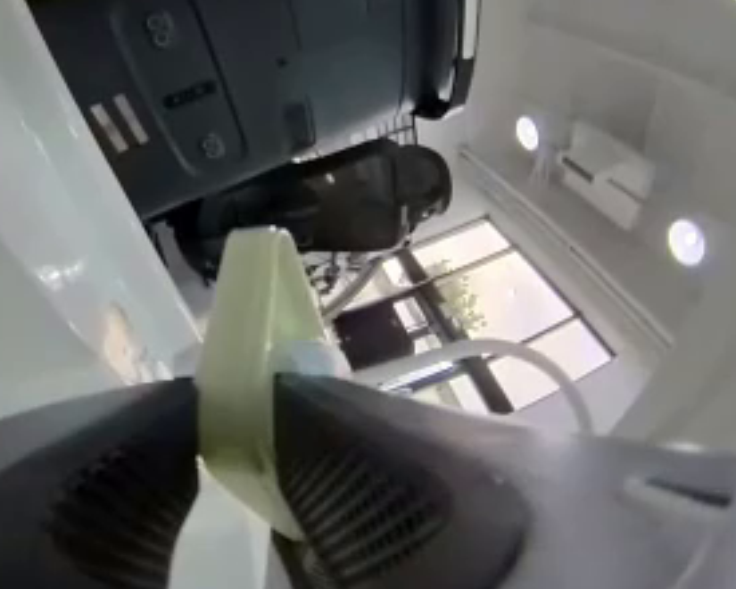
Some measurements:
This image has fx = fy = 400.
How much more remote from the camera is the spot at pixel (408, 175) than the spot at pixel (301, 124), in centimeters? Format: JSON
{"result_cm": 50.5}
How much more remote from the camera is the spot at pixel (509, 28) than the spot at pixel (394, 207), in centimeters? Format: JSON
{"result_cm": 370.1}
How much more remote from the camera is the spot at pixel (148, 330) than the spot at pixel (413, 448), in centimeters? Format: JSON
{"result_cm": 22.3}
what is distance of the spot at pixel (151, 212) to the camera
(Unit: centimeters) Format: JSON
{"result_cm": 67.7}
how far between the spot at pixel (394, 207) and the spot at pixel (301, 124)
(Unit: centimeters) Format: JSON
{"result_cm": 58.8}
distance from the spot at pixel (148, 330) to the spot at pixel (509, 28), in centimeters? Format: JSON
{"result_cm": 620.8}
